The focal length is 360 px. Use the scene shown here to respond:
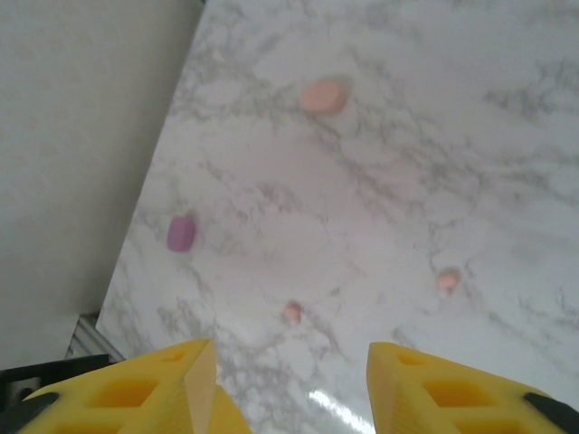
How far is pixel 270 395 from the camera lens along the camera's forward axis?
0.460 m

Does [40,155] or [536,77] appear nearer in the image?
[536,77]

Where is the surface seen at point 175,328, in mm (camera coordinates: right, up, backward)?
(-185, -178, -579)

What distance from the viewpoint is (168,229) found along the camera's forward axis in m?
0.634

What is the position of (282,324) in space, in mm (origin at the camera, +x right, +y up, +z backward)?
(-9, -137, -469)

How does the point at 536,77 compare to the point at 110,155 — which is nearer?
the point at 536,77

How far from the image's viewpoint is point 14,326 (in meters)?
0.651

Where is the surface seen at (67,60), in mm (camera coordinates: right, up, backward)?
(-377, 271, -600)

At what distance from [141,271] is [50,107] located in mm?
321

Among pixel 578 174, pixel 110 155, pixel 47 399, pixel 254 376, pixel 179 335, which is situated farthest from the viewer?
pixel 110 155

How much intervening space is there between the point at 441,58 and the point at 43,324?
2.680 feet

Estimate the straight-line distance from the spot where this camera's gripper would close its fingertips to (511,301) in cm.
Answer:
32.1

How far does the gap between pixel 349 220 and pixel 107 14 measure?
1.880 feet

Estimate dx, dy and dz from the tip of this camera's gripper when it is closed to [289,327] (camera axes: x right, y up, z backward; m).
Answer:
(0.000, -0.104, -0.368)

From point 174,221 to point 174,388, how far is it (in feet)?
1.810

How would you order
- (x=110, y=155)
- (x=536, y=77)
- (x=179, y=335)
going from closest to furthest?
(x=536, y=77)
(x=179, y=335)
(x=110, y=155)

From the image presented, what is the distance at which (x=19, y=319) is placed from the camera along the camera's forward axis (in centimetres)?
65.4

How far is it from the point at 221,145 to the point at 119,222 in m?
0.320

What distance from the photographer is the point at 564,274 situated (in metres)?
0.315

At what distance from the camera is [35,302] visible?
668mm

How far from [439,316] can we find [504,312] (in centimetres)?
5.9

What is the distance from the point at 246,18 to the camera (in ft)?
2.034

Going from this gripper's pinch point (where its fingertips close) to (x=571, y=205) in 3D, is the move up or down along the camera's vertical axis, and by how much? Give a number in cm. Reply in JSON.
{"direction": "up", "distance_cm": 4.8}

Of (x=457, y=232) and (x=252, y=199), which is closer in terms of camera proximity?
(x=457, y=232)

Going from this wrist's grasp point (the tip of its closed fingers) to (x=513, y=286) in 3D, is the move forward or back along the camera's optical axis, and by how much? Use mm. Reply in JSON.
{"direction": "forward", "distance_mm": 242}

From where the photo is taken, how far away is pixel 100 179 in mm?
699

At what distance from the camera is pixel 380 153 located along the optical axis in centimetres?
43.5
